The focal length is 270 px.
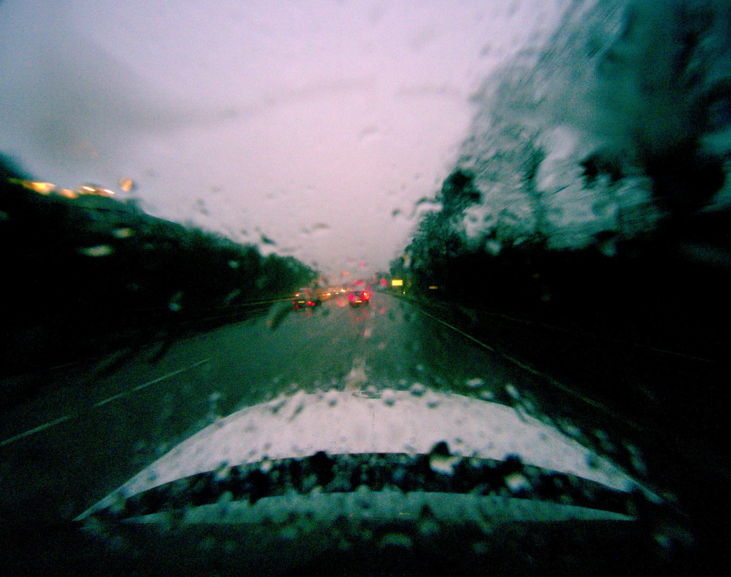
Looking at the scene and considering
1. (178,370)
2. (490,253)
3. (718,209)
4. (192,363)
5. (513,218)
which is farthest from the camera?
(490,253)

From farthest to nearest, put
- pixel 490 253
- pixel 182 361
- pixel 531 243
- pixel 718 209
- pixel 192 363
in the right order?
pixel 490 253 > pixel 531 243 > pixel 718 209 > pixel 182 361 > pixel 192 363

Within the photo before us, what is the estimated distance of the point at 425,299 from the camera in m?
43.0

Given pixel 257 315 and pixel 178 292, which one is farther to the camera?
pixel 178 292

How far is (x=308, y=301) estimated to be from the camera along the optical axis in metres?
20.4

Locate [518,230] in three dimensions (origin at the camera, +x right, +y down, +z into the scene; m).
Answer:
(8.43, -3.18, 15.59)

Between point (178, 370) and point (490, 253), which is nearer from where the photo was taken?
point (178, 370)

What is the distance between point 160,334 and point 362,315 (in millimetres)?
13929

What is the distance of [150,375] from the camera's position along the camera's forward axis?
5.29 m

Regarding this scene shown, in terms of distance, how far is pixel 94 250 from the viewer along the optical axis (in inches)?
1097

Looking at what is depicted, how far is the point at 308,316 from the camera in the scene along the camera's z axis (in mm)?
20285

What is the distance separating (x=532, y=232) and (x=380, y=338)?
1226 cm

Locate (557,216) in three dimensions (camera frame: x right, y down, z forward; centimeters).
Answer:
(956, -357, 1402)

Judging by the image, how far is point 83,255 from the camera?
27.5 metres

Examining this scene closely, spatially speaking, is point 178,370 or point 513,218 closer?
point 178,370

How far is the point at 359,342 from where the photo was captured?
774 centimetres

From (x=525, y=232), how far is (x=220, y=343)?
15.9 meters

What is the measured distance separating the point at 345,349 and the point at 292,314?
46.2ft

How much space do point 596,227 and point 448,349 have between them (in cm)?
1059

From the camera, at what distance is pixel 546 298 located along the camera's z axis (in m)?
16.5

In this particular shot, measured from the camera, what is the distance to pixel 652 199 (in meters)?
12.1

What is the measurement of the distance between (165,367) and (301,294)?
1439 centimetres

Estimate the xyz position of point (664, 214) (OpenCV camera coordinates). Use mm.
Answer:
(12506, -3043, 11623)
